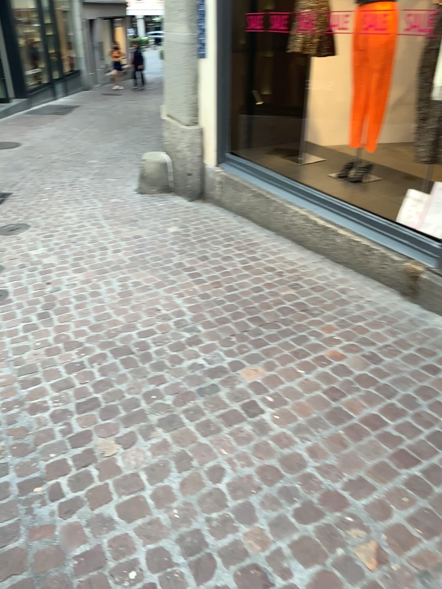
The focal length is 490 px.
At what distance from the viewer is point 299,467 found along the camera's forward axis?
6.03 feet

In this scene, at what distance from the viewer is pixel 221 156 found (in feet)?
15.2

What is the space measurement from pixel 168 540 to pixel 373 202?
8.75 ft

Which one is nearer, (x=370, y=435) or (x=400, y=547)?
(x=400, y=547)

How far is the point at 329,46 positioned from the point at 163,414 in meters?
3.24

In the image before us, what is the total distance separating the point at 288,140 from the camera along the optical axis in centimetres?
486

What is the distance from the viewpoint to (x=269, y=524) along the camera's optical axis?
1.62 meters

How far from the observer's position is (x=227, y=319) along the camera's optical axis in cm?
285

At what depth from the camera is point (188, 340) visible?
267cm

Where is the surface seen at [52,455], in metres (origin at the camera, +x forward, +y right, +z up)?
(1.94, -0.66, -0.66)

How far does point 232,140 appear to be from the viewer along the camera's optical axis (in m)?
4.69

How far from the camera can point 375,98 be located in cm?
355

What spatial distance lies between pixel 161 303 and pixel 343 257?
1299mm

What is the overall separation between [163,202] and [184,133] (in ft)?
2.32

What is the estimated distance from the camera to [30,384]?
2.38m

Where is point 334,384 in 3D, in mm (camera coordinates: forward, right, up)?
(2271, 528, -447)

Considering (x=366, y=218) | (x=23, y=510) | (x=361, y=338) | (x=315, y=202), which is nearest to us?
(x=23, y=510)

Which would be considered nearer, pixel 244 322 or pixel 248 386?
pixel 248 386

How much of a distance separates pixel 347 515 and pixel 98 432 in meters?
1.03

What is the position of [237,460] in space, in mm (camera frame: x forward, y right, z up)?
(1884, 66, -663)

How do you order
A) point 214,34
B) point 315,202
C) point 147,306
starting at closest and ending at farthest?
point 147,306, point 315,202, point 214,34

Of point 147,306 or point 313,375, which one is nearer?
point 313,375

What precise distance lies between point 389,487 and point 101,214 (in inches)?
145
